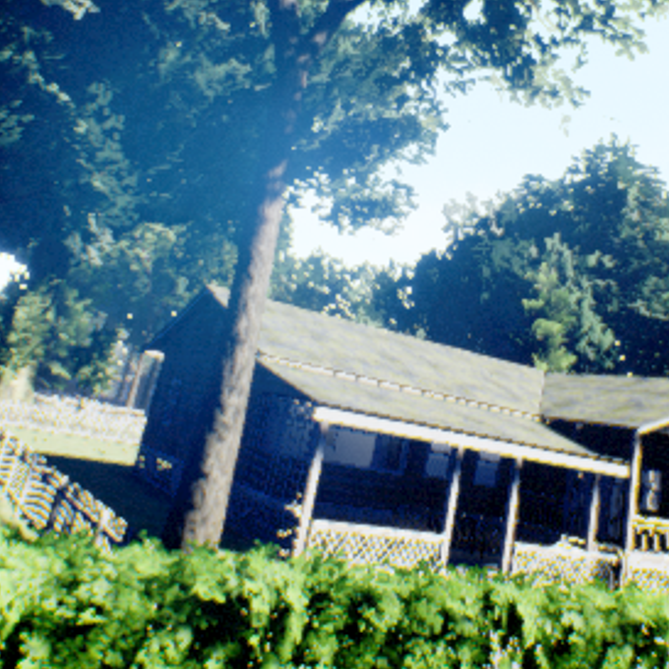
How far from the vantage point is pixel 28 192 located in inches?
1820

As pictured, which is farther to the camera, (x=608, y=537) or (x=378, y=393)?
(x=608, y=537)

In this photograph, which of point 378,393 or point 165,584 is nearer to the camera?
point 165,584

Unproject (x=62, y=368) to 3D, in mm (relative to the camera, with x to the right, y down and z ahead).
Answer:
(-24511, 2167, 78921)

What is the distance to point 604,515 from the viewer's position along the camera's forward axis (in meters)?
28.2

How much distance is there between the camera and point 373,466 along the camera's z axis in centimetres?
2408

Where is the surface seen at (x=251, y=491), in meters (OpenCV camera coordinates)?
(-1.96, 3.74, 22.00)

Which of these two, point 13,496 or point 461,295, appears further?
point 461,295

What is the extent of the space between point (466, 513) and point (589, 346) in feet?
113

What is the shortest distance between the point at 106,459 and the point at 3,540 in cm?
2999

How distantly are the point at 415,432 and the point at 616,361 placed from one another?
42589 millimetres

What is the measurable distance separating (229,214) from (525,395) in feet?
94.2

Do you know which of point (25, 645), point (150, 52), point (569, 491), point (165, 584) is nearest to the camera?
point (25, 645)

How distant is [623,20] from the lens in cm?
1247

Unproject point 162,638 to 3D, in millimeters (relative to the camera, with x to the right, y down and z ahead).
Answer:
(-1281, 2281, 7154)

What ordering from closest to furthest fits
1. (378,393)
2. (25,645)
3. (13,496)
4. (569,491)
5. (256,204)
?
(25,645)
(256,204)
(13,496)
(378,393)
(569,491)

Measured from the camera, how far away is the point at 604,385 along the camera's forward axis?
29.7 meters

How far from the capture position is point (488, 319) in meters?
61.6

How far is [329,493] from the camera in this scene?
77.0ft

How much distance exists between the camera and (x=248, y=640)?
791 centimetres

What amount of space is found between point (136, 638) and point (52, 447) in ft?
106

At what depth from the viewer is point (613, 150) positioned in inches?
2457

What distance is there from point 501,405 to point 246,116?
34.9 m
